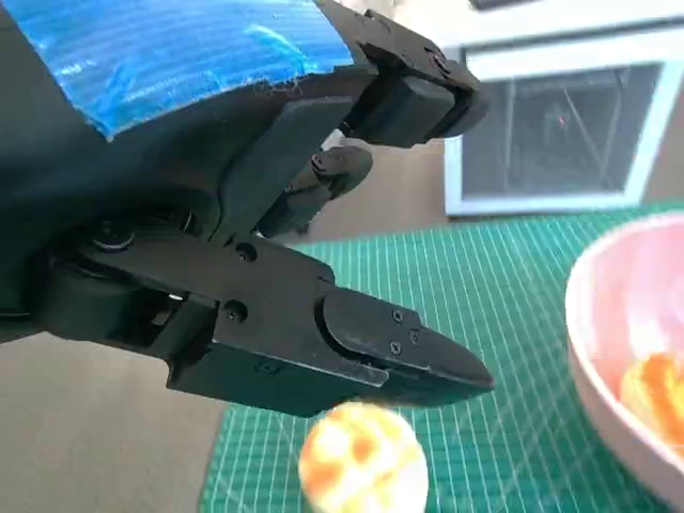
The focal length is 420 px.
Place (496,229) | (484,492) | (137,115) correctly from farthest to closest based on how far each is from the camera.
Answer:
(496,229), (484,492), (137,115)

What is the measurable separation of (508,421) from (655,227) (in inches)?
6.32

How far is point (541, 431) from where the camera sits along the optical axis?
0.894 feet

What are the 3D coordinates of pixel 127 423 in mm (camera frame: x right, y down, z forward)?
(-170, 132, 332)

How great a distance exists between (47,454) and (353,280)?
0.289 metres

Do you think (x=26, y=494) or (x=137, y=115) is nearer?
(x=137, y=115)

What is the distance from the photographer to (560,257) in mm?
387

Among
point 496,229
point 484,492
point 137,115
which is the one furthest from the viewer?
point 496,229

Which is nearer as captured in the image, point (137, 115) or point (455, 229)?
point (137, 115)

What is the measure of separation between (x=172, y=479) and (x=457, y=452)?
0.647ft

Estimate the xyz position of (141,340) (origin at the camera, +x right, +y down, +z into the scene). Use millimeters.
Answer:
(-35, 14, 73)

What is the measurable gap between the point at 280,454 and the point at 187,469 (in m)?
0.068

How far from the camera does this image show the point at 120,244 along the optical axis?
2.45 inches

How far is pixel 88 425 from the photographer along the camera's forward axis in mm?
338

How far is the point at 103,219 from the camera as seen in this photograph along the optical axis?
0.061 meters

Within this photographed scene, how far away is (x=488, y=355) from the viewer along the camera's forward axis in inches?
12.72

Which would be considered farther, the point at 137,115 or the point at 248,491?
the point at 248,491

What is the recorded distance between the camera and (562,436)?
0.268 m

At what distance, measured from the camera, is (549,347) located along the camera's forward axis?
1.041 feet

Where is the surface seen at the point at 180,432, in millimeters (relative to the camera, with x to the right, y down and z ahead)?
(-123, 132, 318)

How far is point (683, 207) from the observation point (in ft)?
1.323

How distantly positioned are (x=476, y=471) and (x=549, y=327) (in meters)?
0.133

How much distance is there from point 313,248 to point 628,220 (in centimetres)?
31.7
